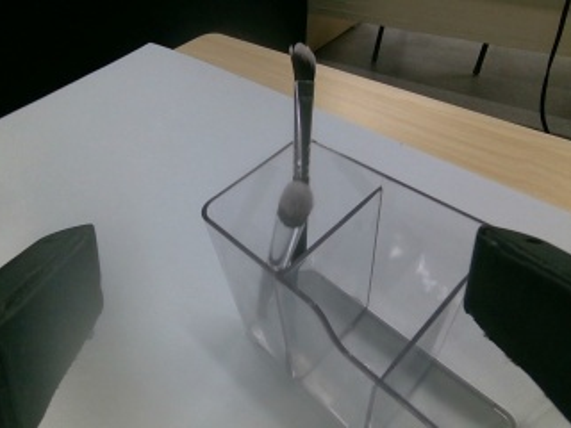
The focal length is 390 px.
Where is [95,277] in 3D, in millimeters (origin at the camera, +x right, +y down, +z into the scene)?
(-41, 14, 80)

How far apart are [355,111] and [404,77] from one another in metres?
1.39

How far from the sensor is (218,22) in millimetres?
965

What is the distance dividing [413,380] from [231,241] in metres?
0.10

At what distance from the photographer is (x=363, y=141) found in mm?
327

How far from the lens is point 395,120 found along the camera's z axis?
0.38 metres

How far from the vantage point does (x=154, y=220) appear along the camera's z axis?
28.8 centimetres

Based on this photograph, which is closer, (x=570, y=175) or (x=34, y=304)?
(x=34, y=304)

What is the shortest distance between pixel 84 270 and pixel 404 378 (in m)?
0.13

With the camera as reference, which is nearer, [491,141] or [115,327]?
[115,327]

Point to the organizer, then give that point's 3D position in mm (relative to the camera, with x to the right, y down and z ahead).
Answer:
[334,295], at (21, 36, 177)

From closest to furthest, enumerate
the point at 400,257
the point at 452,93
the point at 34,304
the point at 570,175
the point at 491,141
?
the point at 34,304, the point at 400,257, the point at 570,175, the point at 491,141, the point at 452,93

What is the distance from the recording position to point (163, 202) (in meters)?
0.30

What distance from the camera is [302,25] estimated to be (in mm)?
1241

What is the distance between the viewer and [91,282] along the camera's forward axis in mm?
79

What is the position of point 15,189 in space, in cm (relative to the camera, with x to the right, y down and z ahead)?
(-24.9, -2.2, 33.2)

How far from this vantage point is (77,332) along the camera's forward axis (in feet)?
0.24

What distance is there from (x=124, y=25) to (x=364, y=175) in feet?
2.65
